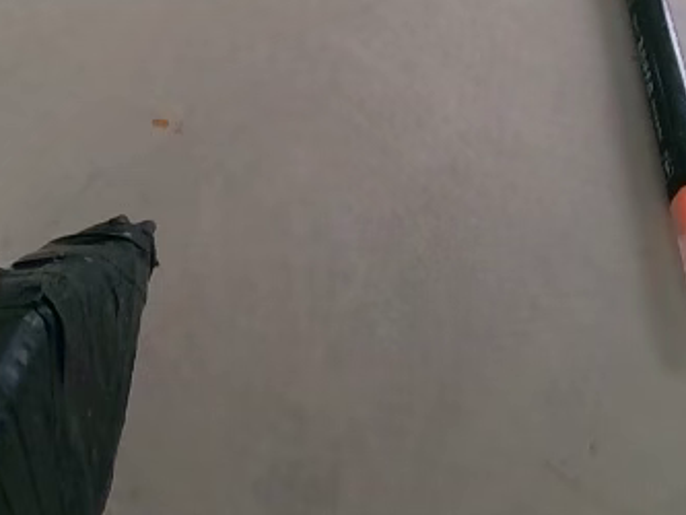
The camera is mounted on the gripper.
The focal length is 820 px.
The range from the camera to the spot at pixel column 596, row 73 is 8.1 inches.
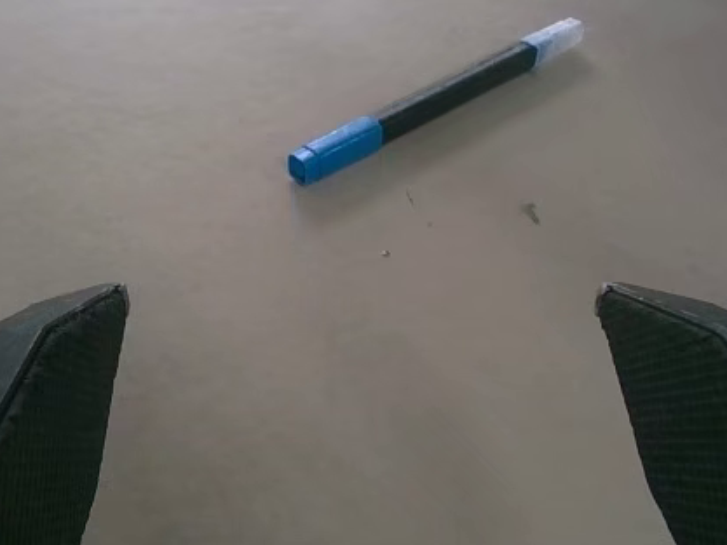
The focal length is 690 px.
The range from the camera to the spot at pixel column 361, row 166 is 8.1 inches.
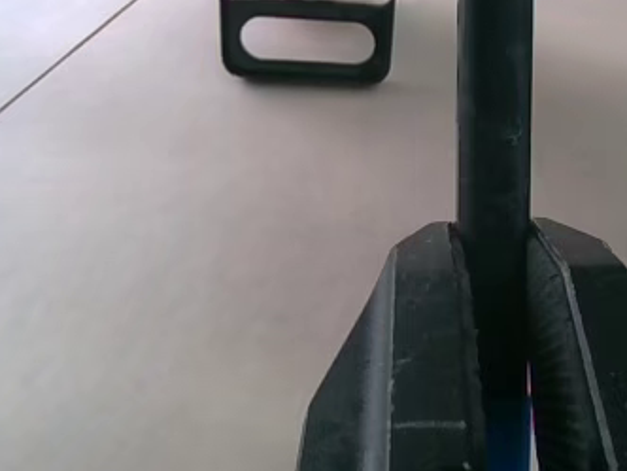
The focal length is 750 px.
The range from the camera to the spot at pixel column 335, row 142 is 12.0 inches.
